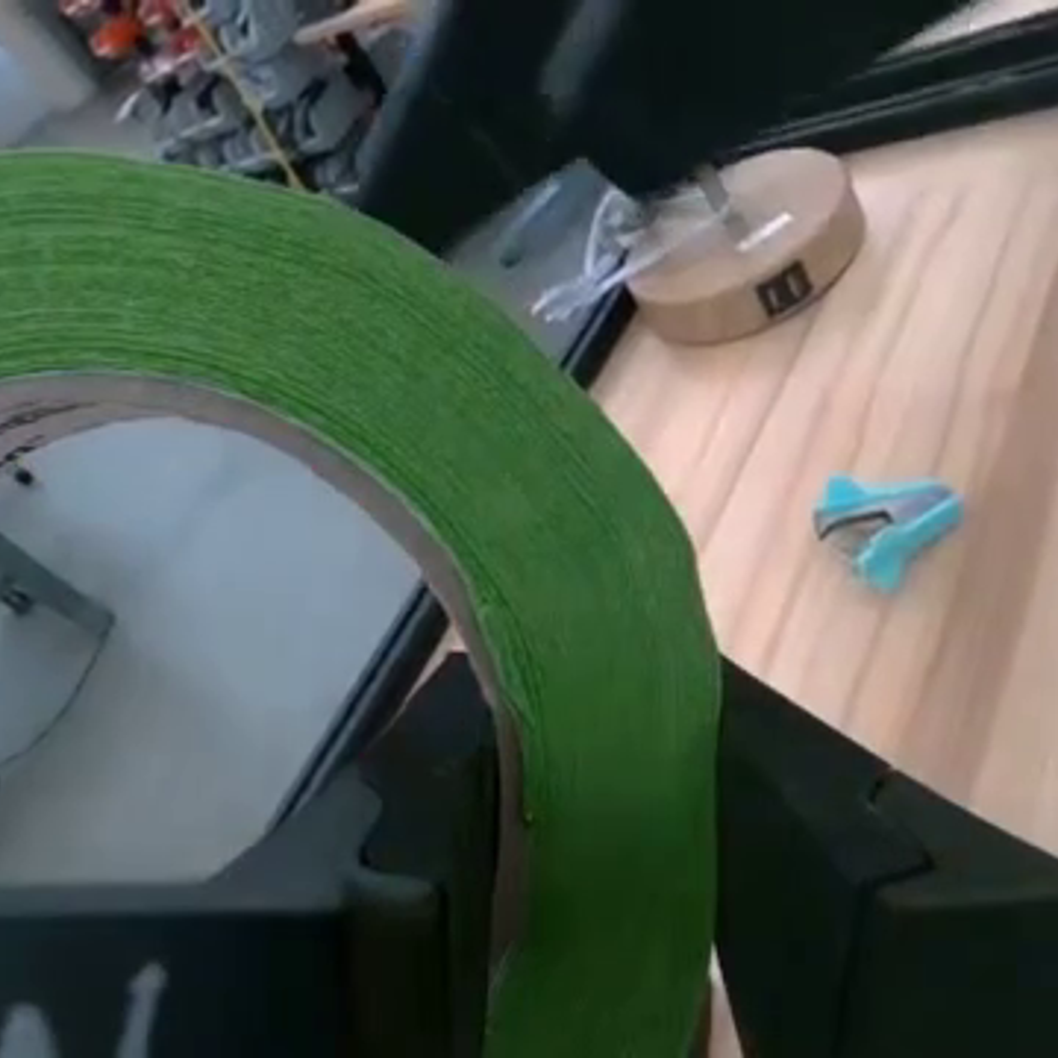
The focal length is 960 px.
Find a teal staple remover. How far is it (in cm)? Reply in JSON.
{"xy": [883, 524], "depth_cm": 39.3}
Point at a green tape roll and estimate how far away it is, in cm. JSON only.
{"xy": [24, 295], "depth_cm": 8.4}
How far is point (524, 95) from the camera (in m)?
0.125
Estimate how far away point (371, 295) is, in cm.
8.5
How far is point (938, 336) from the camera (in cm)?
46.4
